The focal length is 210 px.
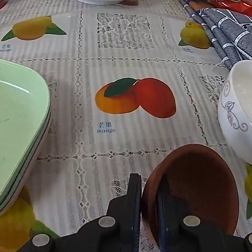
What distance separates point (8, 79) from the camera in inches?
6.87

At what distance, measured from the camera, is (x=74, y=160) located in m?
0.172

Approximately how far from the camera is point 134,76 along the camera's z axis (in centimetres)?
23.2

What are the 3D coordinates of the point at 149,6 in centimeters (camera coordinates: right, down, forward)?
(3.8, -21.8, 34.2)

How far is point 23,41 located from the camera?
0.779ft

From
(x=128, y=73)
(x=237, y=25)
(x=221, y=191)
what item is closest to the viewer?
(x=221, y=191)

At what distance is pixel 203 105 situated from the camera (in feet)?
0.744

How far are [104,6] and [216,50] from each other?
0.644 feet

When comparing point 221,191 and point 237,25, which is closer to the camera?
point 221,191

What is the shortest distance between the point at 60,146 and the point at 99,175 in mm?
42

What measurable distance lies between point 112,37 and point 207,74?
0.135m

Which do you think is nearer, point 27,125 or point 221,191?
point 221,191

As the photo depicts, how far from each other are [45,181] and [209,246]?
13.5 cm

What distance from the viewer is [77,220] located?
0.146m

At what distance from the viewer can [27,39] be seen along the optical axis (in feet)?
0.789

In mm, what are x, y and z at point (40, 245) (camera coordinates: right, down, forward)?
(-31, 42, 63)

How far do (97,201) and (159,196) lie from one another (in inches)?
3.05

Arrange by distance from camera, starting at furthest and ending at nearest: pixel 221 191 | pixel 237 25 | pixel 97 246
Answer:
pixel 237 25, pixel 221 191, pixel 97 246

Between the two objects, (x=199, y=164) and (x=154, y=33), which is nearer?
(x=199, y=164)

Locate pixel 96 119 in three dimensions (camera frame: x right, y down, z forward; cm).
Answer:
(-2.8, -0.6, 19.6)

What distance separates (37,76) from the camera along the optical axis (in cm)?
16.3

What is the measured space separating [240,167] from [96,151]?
0.143 metres

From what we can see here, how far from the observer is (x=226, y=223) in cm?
10.9
